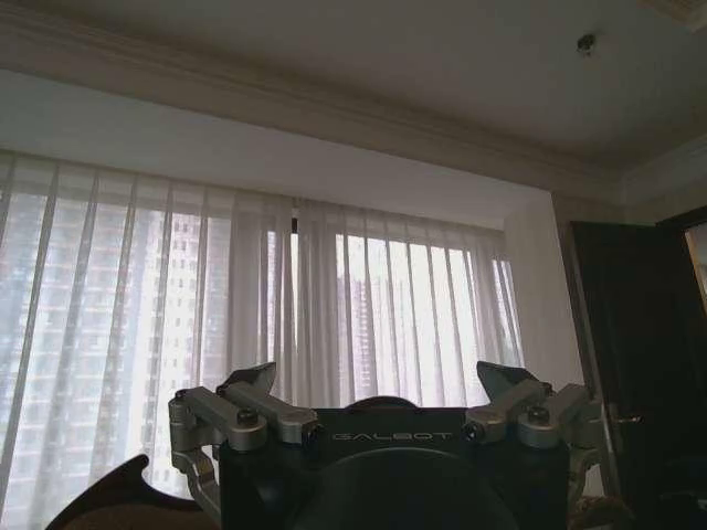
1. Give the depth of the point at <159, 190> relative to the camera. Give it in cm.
The point at <159, 190> sits about 246.6 centimeters away.
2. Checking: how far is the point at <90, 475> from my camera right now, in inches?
I'd say 77.9 inches.
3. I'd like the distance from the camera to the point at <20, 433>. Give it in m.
It's roughly 1.914 meters from the lens.
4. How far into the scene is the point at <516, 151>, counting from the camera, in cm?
The depth is 250.3 centimeters.
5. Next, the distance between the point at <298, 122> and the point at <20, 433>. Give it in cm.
I get 185.8 centimeters.
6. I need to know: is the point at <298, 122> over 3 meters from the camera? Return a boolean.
false
